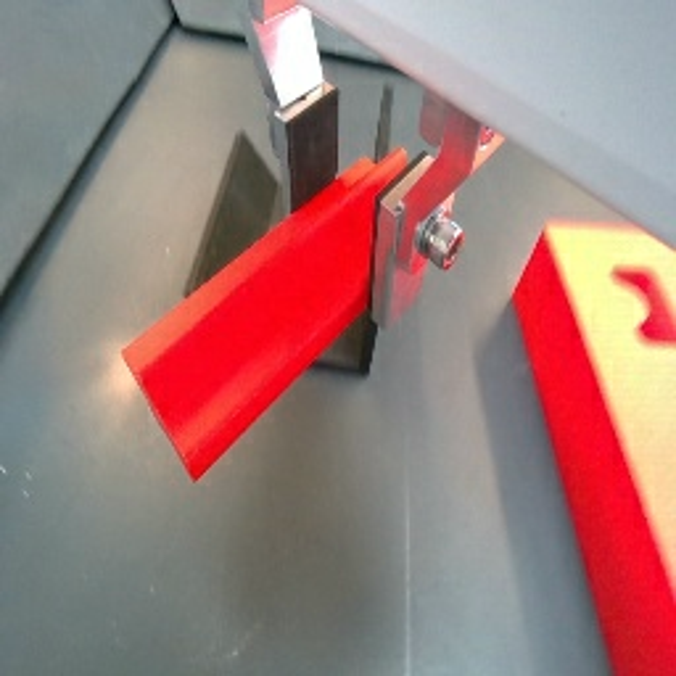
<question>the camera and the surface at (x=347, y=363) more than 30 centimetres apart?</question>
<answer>No.</answer>
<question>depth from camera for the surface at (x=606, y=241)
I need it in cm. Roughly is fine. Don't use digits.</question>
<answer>Twenty-five centimetres.</answer>
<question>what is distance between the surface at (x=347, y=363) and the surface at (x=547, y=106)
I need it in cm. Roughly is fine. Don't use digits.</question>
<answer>Nineteen centimetres.</answer>
